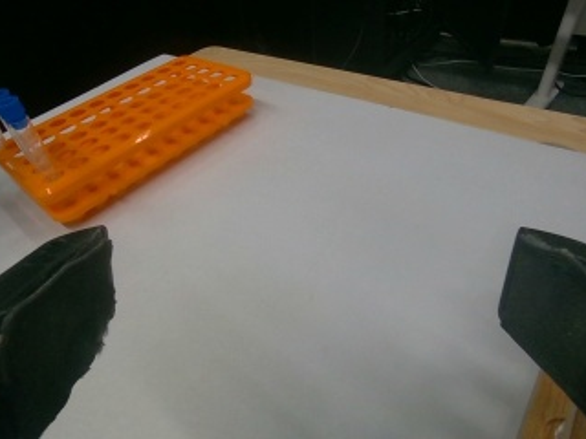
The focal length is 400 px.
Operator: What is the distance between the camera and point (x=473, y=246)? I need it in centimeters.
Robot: 28.2 cm
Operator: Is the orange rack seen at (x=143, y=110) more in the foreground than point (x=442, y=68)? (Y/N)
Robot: Y
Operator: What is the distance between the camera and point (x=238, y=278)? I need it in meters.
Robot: 0.278 m
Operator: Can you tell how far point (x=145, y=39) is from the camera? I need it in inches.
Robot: 48.7 in
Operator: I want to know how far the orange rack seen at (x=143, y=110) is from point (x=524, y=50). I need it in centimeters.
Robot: 203.9 cm
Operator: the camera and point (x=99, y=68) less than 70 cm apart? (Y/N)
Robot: N
